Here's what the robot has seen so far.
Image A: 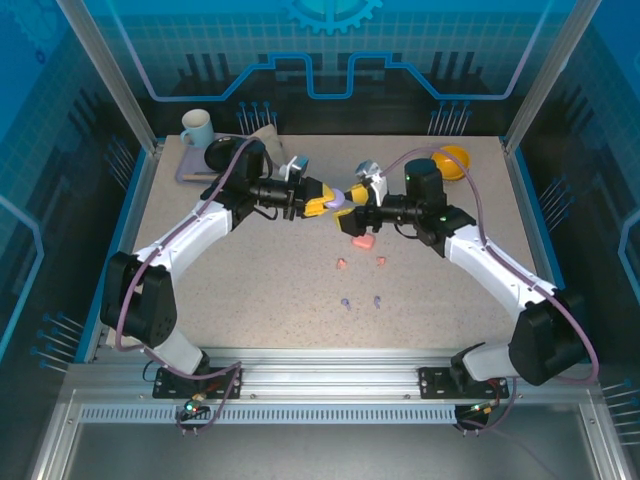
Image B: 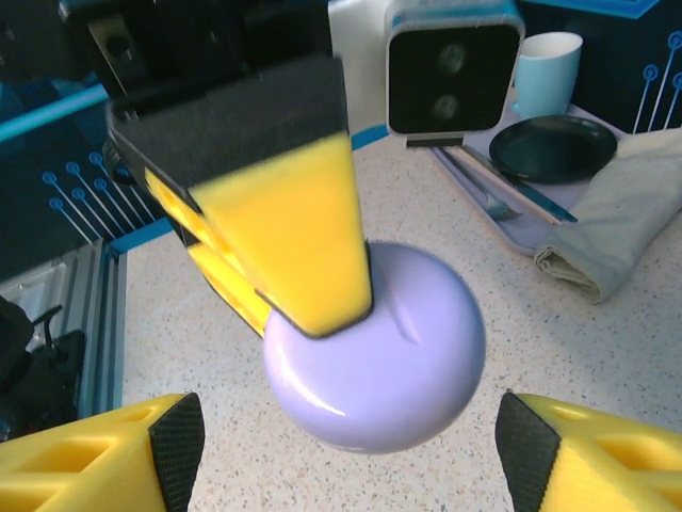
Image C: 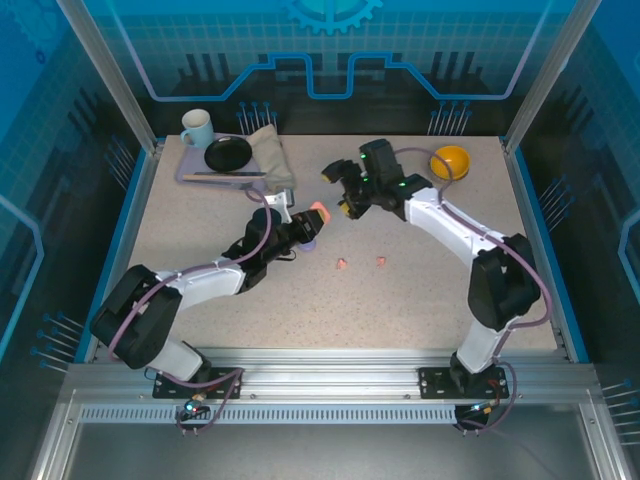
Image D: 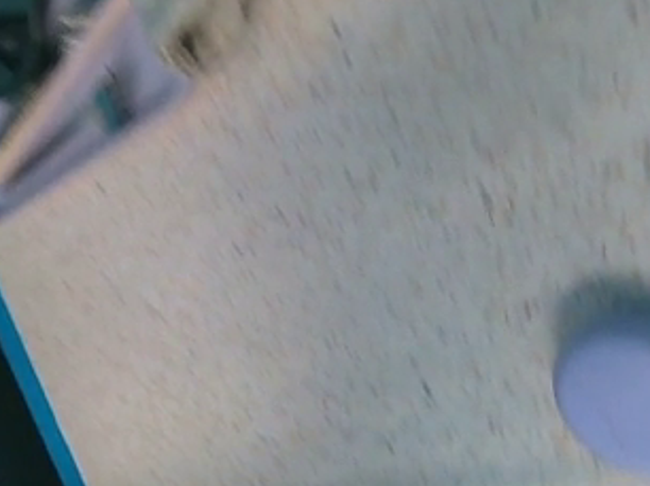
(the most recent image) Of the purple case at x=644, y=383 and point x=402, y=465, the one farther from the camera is point x=402, y=465.
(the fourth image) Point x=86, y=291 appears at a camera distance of 52.4 cm.
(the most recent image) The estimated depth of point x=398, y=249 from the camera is 32.1 cm.
